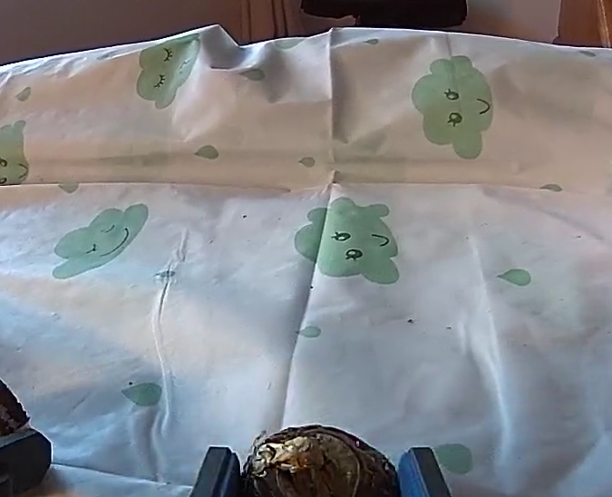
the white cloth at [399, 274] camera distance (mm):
224
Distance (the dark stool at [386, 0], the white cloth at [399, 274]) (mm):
1761
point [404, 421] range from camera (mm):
159
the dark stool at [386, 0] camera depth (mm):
1745
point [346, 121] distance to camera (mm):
294
